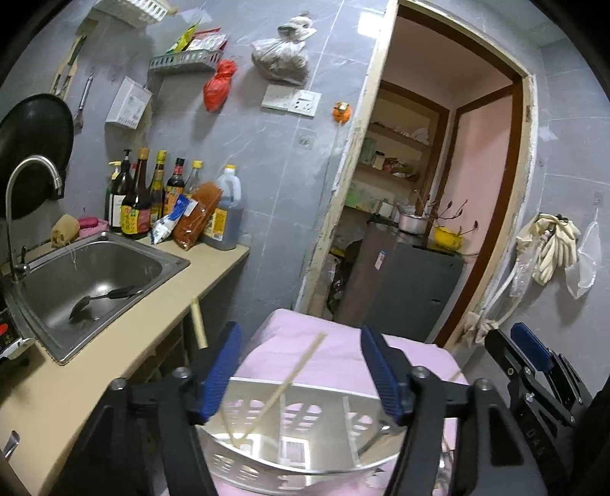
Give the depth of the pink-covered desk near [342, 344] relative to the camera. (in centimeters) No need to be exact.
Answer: I'd estimate 42 cm.
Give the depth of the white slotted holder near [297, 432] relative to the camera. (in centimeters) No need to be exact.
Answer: I'd estimate 21 cm.
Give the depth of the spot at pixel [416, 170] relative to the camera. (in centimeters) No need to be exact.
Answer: I'd estimate 179 cm.
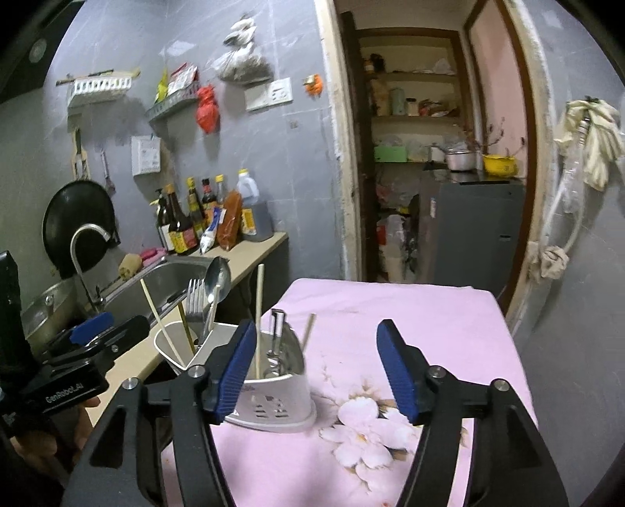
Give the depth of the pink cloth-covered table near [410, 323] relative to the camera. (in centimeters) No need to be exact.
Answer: I'd estimate 39 cm.
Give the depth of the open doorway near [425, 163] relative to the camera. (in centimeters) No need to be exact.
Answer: I'd estimate 164 cm.
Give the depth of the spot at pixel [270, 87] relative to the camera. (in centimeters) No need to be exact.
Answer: I'd estimate 62 cm.
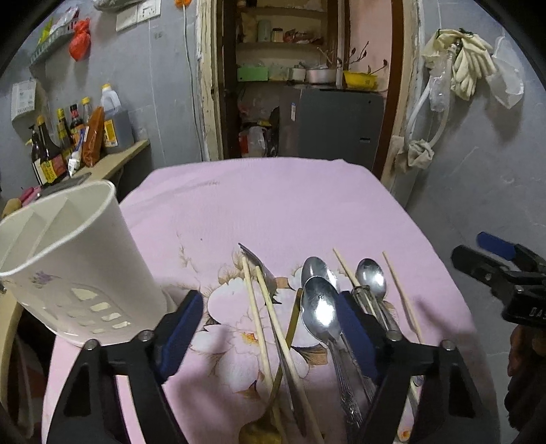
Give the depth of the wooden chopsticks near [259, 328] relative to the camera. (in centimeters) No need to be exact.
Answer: I'd estimate 16 cm.
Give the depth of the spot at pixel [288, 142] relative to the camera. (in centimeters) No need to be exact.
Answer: I'd estimate 118 cm.
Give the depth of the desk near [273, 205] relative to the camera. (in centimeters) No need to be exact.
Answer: I'd estimate 28 cm.
